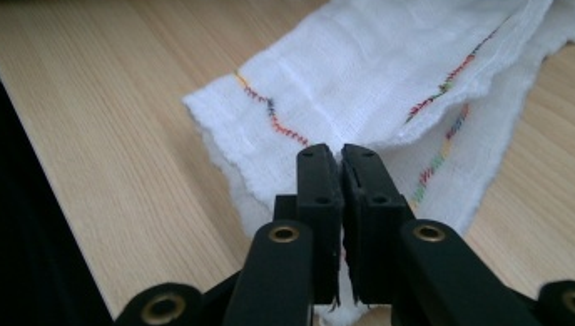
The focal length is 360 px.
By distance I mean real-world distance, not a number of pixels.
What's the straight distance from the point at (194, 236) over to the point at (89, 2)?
approx 18 centimetres
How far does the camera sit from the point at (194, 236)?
16 centimetres or so.
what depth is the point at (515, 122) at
Looks like 19 centimetres.
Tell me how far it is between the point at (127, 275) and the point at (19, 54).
About 15 centimetres, straight-line.
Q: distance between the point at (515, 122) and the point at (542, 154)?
I'd say 2 centimetres.
